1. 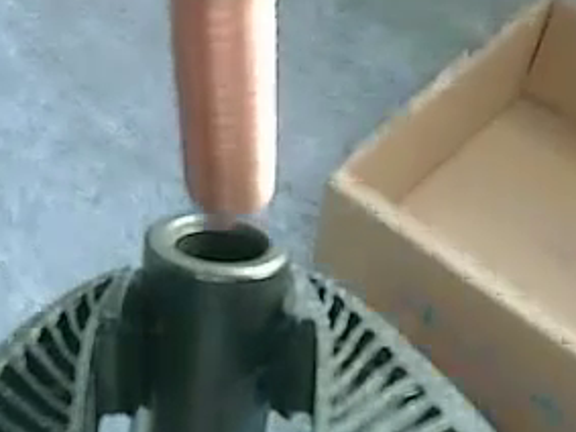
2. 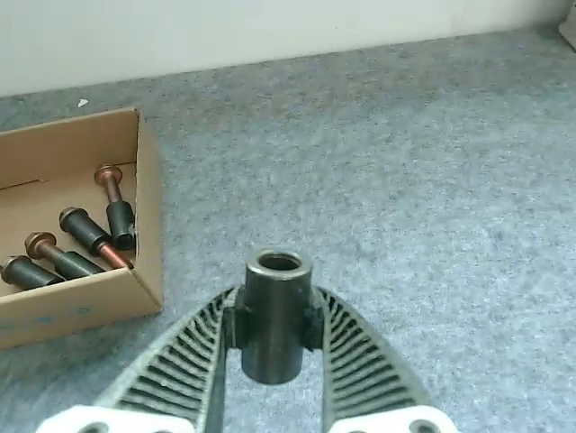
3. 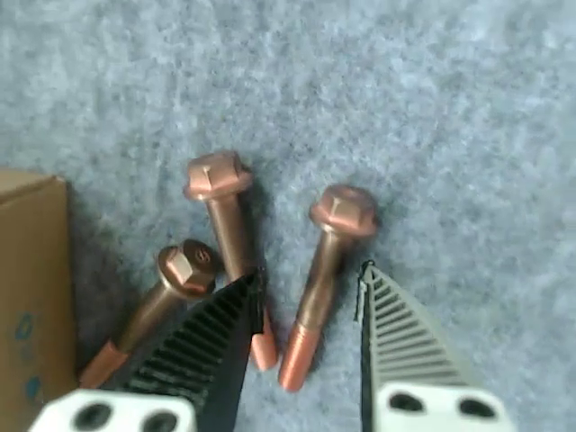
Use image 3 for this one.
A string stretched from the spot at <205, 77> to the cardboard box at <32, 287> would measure 3 inches.
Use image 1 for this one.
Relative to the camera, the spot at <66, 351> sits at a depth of 4 inches.
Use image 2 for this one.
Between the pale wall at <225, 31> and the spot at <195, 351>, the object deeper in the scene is the pale wall at <225, 31>.
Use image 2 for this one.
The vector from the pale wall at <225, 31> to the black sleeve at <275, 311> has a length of 14 inches.
